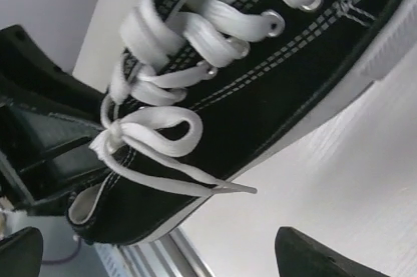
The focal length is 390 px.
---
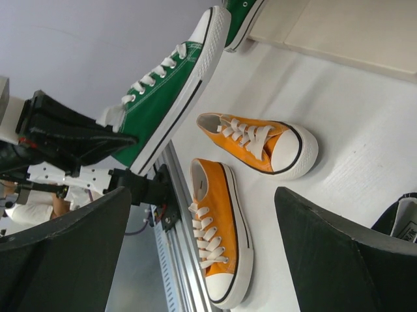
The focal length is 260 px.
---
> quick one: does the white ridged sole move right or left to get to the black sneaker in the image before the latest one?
left
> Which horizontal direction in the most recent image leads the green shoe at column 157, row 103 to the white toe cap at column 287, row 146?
right
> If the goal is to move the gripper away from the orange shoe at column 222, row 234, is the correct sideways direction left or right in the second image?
left
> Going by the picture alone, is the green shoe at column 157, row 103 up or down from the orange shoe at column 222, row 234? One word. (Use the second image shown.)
up
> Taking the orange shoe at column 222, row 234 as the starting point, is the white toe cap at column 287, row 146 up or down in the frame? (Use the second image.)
up
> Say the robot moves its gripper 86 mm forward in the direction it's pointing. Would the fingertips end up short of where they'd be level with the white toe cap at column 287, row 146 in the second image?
Yes.
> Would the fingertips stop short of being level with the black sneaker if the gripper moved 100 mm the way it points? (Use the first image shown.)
No.
